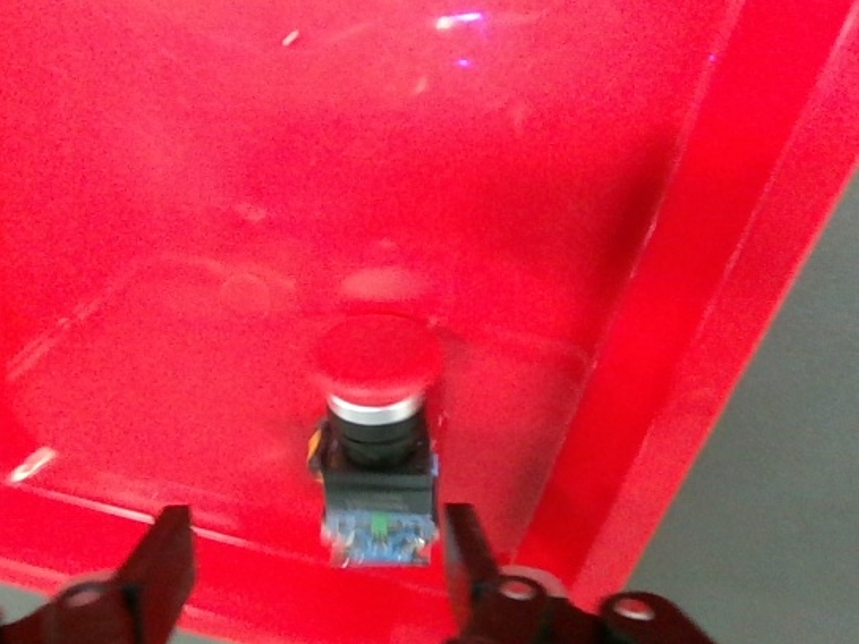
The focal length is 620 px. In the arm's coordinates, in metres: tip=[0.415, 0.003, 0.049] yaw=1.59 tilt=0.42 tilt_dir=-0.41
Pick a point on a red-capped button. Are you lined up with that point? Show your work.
Red-capped button: at (378, 415)
Spot straight below the gripper: (339, 491)
Gap right in the image ≈ 0.011 m
Gap up in the image ≈ 0.026 m
Image right, in the arm's axes = (cos(yaw), sin(yaw)) = (cos(1.59), sin(1.59)) = (-0.019, 1.000)
Image up, in the arm's axes = (-sin(yaw), cos(yaw)) = (-1.000, -0.019)
Move = gap right × image right + gap up × image up = 0.011 × (-0.019, 1.000) + 0.026 × (-1.000, -0.019) = (-0.026, 0.011) m
Target = tip + move = (0.415, 0.003) + (-0.026, 0.011) = (0.389, 0.014) m
Length of the move = √((-0.026)² + 0.011²) = 0.028 m
Lined up (within 0.02 m)? 0.028 ≥ 0.02, so no
